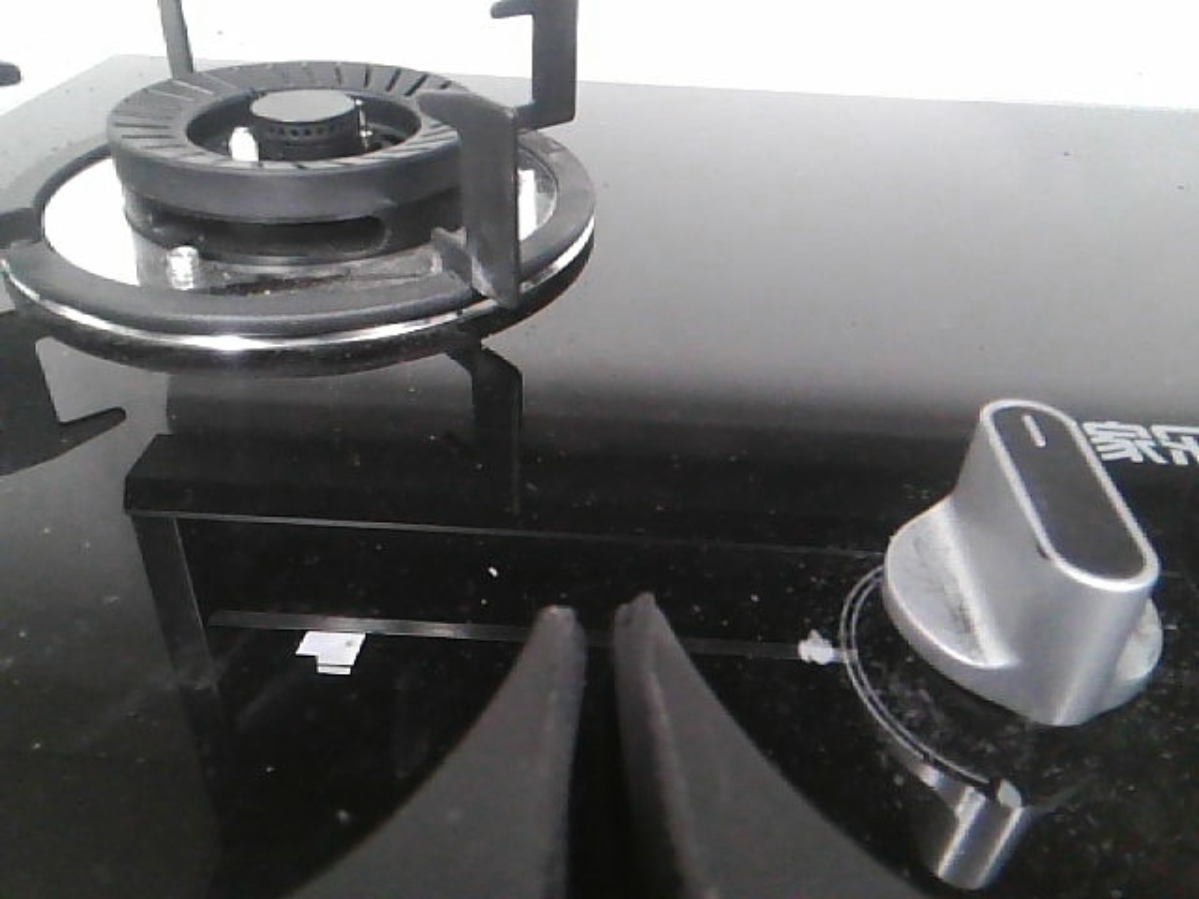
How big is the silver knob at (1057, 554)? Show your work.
Physical span ≈ 4.0 cm
Edges: (965, 688), (1110, 478)
Span in pixels = √((1110 - 965)² + (688 - 478)²) = 255 px
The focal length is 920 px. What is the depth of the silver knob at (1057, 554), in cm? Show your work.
Depth = focal length × physical span / span in pixels = 920 × 4.0 / 255 = 14.4 cm
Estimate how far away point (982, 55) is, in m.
0.550
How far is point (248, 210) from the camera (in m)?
0.268
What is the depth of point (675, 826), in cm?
7.0
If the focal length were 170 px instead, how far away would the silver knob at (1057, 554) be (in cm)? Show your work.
Depth = focal length × physical span / span in pixels = 170 × 4.0 / 255 = 2.7 cm
